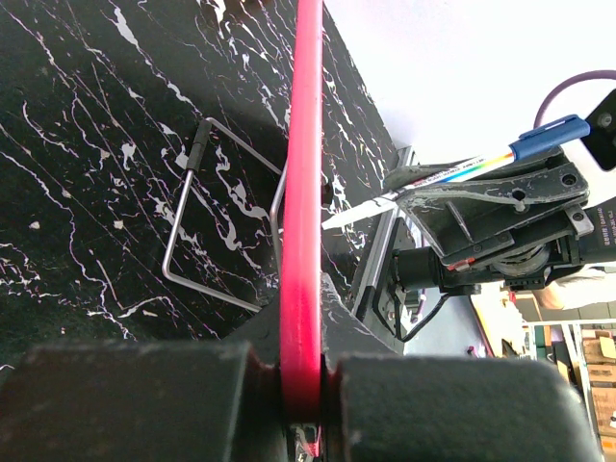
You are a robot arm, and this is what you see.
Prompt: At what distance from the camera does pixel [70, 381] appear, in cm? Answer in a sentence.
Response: Pixel [70, 381] lies at roughly 3.3 cm from the camera.

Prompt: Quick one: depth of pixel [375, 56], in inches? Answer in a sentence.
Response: The estimated depth of pixel [375, 56] from the camera is 26.0 in.

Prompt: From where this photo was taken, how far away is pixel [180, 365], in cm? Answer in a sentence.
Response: Along the camera's viewing axis, pixel [180, 365] is 3.9 cm out.

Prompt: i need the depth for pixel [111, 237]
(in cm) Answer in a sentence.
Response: From where the picture was taken, pixel [111, 237] is about 24.8 cm away.

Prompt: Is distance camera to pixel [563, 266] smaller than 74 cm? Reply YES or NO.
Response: YES

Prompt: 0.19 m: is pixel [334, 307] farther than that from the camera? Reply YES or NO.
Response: NO

